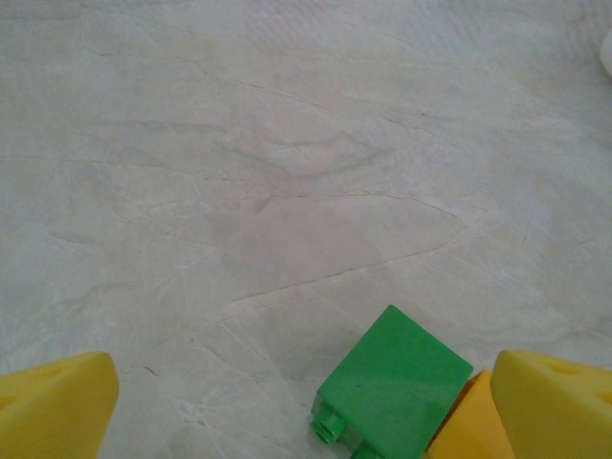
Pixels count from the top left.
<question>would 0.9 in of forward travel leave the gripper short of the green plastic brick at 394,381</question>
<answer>no</answer>
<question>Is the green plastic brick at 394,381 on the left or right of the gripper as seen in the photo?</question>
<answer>right</answer>
